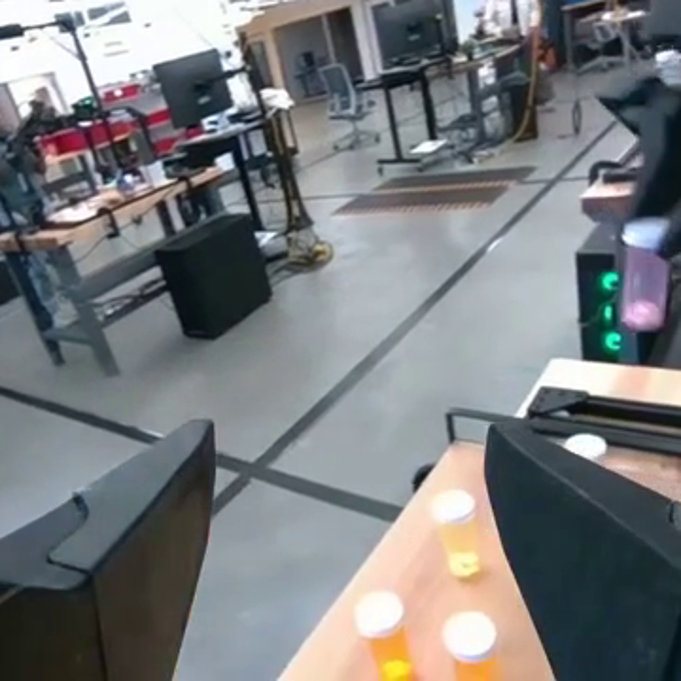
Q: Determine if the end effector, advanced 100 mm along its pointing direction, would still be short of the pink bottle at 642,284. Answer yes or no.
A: yes
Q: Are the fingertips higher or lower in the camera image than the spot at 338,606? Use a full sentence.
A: In the camera image, the fingertips appear higher than the spot at 338,606.
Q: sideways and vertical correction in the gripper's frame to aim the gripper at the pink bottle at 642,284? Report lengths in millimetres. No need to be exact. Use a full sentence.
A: The alignment correction needed for the pink bottle at 642,284 in the gripper frame is 193 mm right and 36 mm down.
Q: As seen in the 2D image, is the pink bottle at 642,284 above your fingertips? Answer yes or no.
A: Yes.
